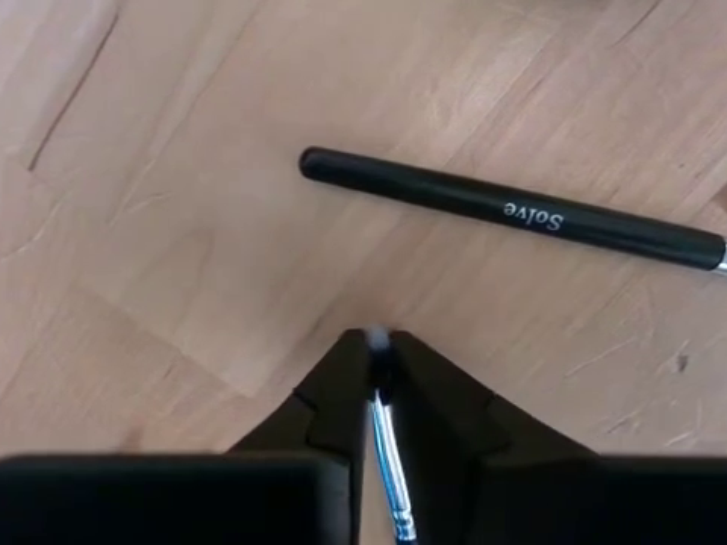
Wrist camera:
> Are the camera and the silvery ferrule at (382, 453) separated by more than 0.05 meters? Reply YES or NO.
YES
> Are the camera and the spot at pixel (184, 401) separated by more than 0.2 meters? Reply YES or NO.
NO
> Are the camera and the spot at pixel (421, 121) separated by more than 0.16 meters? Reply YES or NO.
NO
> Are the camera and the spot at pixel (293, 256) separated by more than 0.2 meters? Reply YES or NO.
NO
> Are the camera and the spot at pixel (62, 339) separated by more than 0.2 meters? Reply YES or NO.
NO
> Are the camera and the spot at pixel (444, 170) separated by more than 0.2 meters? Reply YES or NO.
NO
